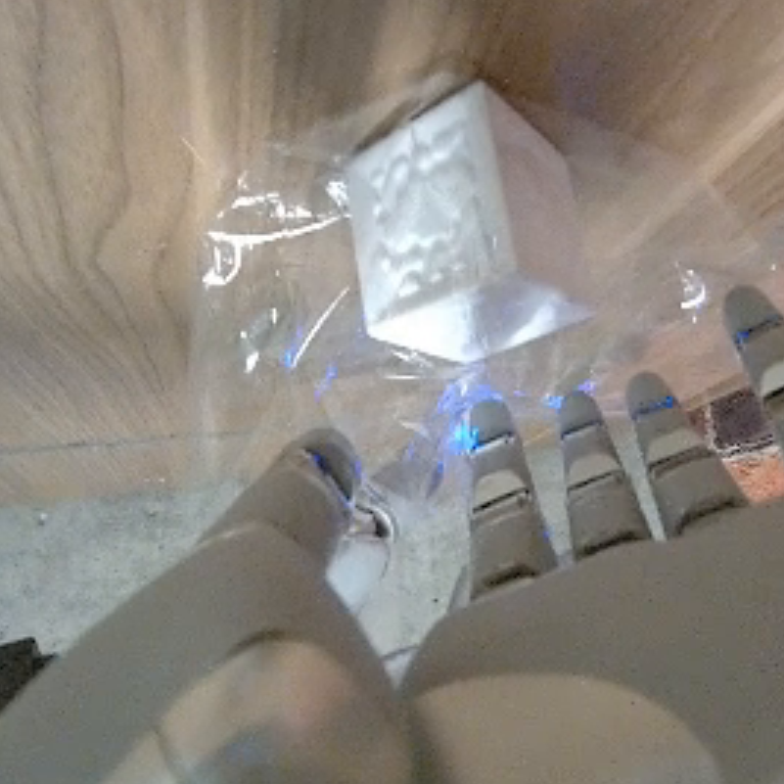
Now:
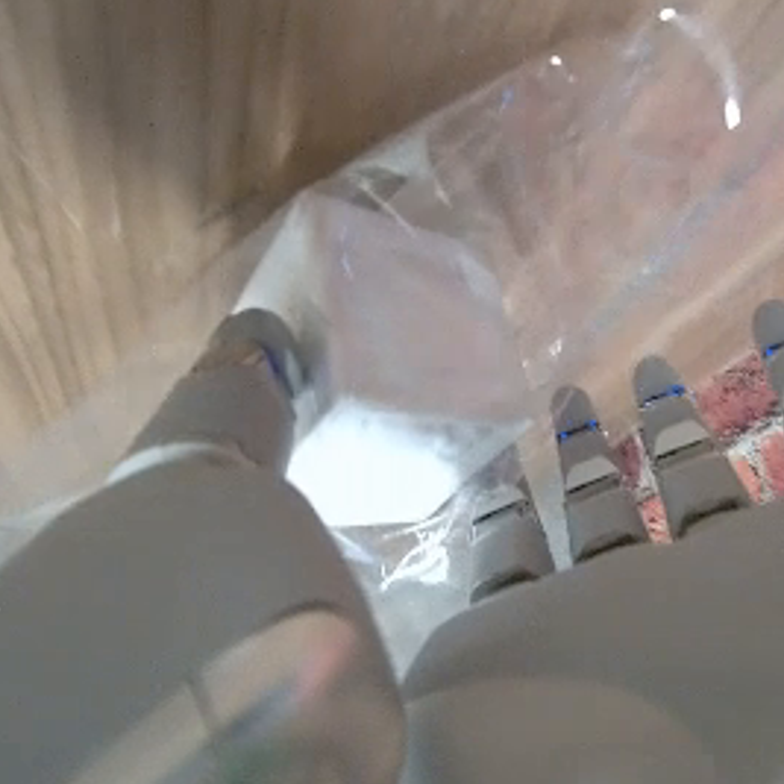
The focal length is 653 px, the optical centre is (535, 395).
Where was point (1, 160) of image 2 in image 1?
[290, 64]
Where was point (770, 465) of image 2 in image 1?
out of view
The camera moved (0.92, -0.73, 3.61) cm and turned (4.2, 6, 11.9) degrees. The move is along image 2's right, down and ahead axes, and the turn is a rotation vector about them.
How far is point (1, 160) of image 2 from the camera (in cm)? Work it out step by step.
Match in image 1: (290, 64)
Lens distortion: small, but non-square pixels can throw off triangulation
Depth by eye: about 12.1 cm
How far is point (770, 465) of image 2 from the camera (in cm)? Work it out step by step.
Match in image 1: out of view, so can't triangulate
Depth by eye: about 59.6 cm
